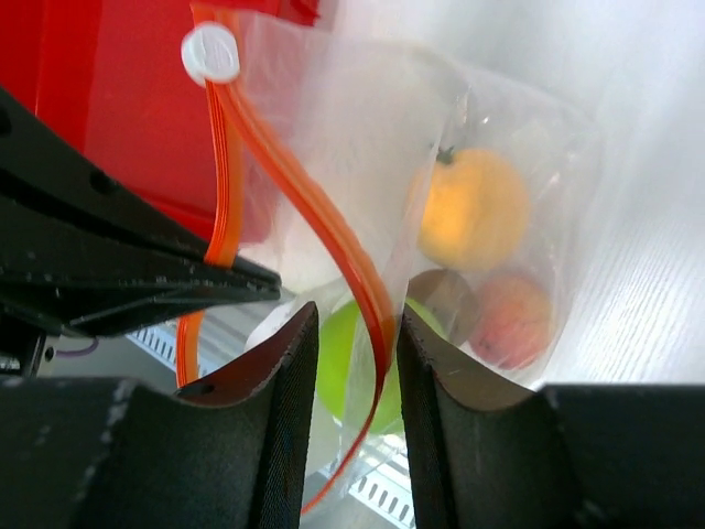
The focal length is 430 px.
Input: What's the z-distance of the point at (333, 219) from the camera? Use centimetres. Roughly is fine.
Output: 14 centimetres
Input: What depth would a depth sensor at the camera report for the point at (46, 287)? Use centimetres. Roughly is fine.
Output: 15 centimetres
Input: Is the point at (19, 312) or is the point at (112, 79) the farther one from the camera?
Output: the point at (112, 79)
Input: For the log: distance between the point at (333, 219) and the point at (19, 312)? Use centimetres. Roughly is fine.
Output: 12 centimetres
